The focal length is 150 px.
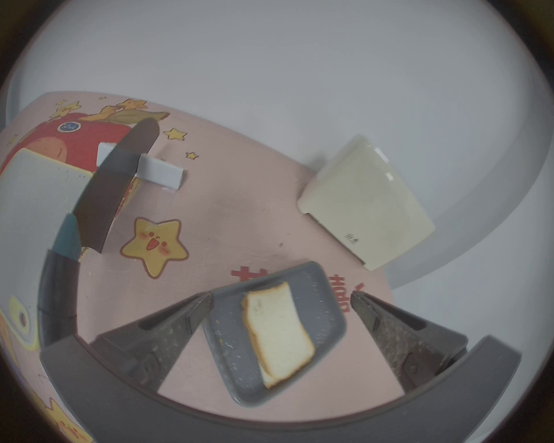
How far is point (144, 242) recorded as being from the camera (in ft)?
0.358

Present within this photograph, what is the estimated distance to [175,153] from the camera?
0.188m

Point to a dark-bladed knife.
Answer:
(113, 185)

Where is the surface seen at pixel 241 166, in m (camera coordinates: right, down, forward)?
(-0.067, -0.100, 0.259)

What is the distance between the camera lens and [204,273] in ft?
0.424

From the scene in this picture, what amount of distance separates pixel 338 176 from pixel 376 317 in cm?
19.7

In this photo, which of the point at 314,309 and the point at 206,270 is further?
the point at 314,309

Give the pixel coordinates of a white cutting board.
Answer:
(34, 202)

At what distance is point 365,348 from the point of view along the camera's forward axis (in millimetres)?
174

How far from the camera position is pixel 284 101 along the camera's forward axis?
0.919 feet

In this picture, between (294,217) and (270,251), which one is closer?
(270,251)

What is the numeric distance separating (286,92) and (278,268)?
34.9cm

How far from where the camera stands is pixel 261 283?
14.6cm

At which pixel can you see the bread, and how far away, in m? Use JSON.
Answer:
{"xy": [279, 331], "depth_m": 0.123}

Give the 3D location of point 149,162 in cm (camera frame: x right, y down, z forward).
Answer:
(-14.3, -6.6, 12.8)

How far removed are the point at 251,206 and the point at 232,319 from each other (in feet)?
0.487

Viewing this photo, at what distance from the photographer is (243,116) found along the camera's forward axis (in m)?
0.300

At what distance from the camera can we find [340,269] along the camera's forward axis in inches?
9.78

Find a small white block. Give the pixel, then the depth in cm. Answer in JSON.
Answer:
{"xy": [161, 170], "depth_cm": 13.9}

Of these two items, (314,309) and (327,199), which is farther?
(327,199)

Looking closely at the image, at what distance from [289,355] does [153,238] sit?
0.166 meters
